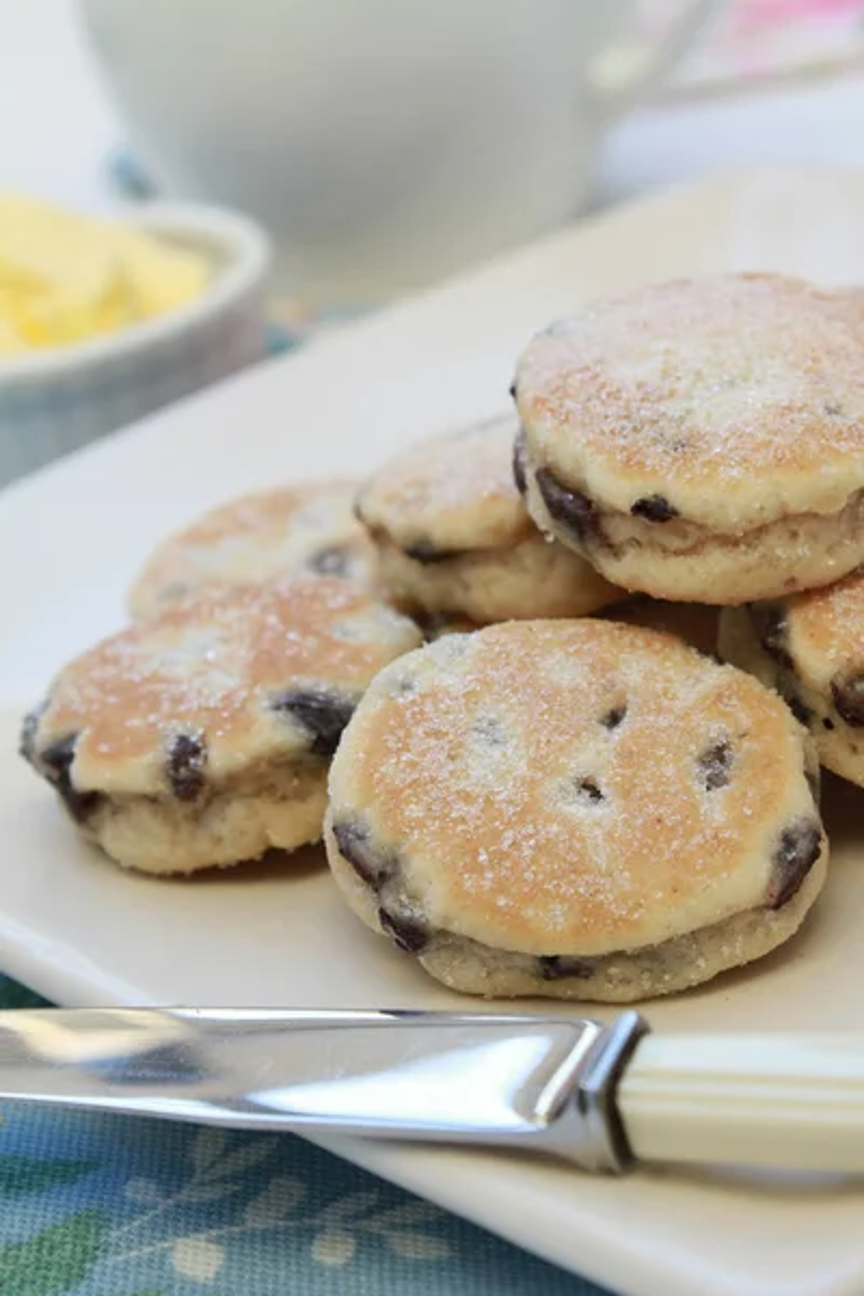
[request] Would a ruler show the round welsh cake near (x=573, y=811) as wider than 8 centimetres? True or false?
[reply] false
